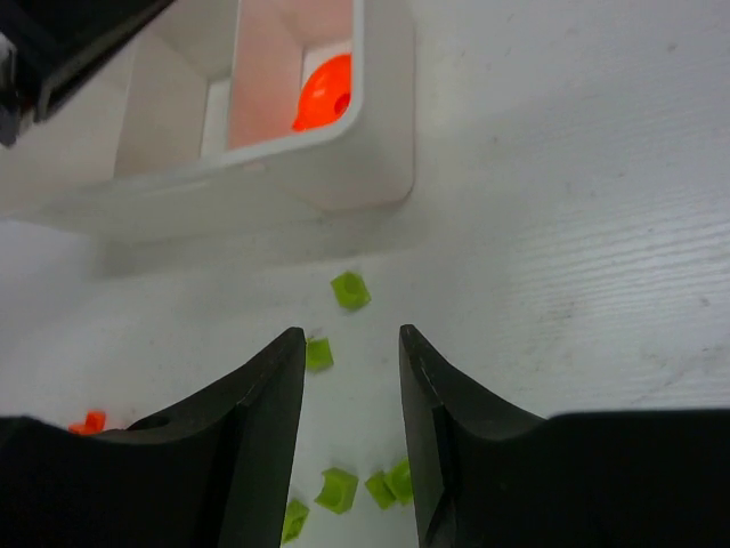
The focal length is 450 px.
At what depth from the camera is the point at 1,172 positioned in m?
0.284

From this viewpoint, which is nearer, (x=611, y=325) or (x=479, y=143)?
(x=611, y=325)

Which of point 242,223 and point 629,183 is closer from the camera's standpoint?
point 629,183

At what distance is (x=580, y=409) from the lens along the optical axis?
0.645 feet

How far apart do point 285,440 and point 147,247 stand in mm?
281

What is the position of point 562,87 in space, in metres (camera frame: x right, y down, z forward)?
(0.100, -0.097, 0.228)

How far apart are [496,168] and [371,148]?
8.0 cm

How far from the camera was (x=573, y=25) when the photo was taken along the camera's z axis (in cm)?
23.1

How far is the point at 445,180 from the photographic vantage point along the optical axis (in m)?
0.246

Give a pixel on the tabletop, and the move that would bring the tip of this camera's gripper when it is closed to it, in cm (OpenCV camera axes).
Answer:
[570,228], offset (10.2, -4.2, 6.4)

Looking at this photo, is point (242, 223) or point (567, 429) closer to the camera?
point (567, 429)

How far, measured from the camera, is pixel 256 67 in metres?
0.250

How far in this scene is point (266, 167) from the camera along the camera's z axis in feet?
0.626

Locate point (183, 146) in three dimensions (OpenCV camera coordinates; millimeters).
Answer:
(-128, -91, 312)

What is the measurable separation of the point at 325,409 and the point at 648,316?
0.543 ft

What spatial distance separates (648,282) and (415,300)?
0.107m

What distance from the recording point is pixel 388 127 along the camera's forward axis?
198 mm

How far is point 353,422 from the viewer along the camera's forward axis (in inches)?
9.52
